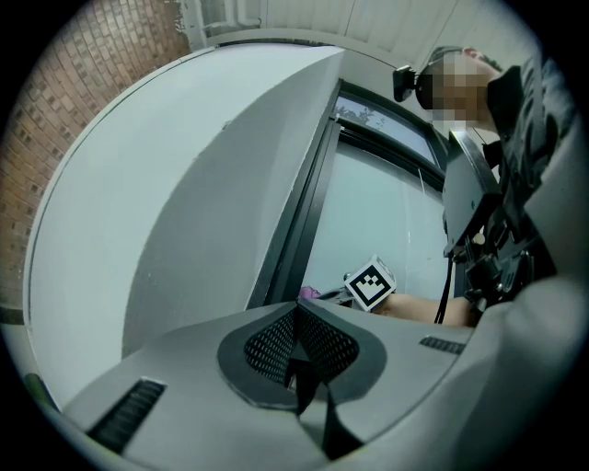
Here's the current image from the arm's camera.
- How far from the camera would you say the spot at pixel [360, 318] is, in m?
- 0.078 m
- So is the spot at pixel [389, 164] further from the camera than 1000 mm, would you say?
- No
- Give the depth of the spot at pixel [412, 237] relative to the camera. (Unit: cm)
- 47.7 cm
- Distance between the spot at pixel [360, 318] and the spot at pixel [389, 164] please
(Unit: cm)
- 81.7 cm
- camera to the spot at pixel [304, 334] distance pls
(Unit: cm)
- 9.4 cm
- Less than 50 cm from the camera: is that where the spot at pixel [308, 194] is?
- Yes
